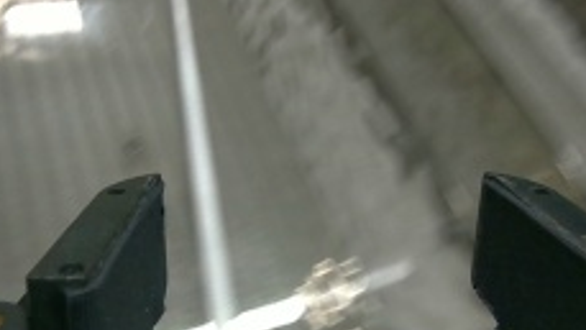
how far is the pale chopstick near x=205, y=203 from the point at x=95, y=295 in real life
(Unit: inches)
6.7 inches

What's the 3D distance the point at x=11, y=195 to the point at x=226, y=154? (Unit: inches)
3.6 inches

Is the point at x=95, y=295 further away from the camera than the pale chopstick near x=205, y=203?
No

